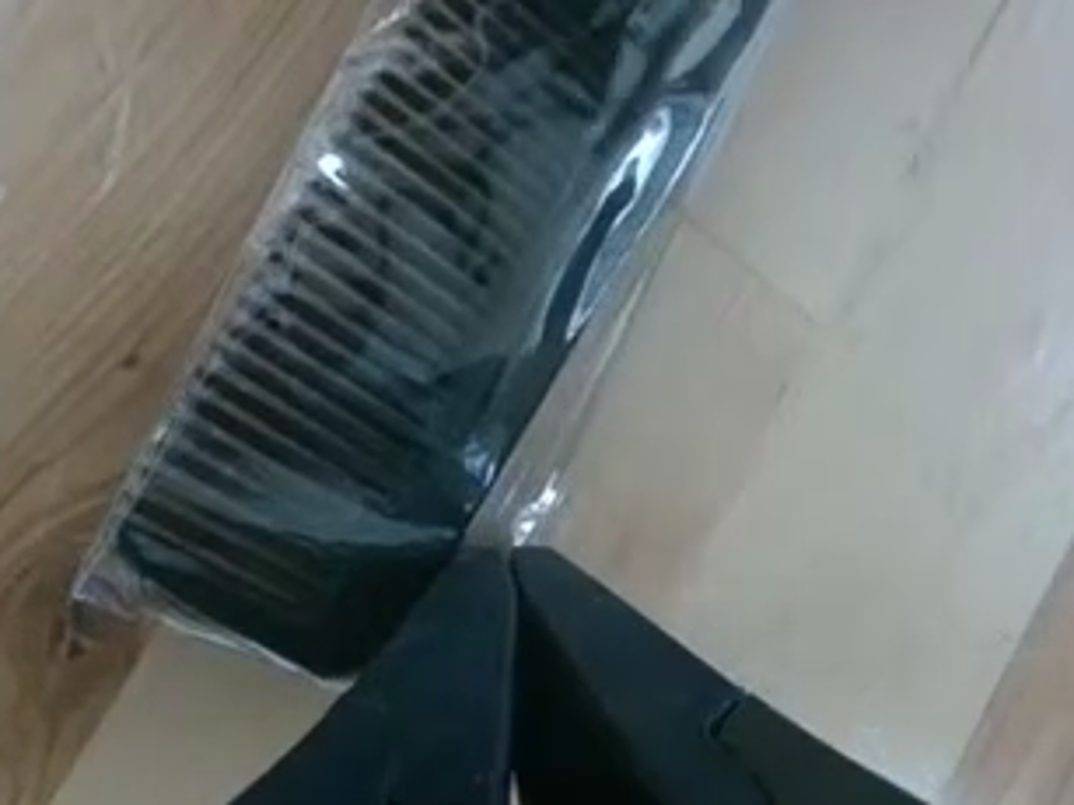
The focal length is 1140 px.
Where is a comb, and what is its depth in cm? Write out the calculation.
Position in the image: (505, 134)
Edges: (336, 78), (625, 255)
Span in the image = √((625 - 336)² + (255 - 78)²) = 339 px
Actual span ≈ 3.0 cm
Depth = focal length × actual span / span in the image = 1140 × 3.0 / 339 = 10.1 cm
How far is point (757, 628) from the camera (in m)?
0.109
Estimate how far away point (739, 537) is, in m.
0.108
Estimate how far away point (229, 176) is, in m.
0.092
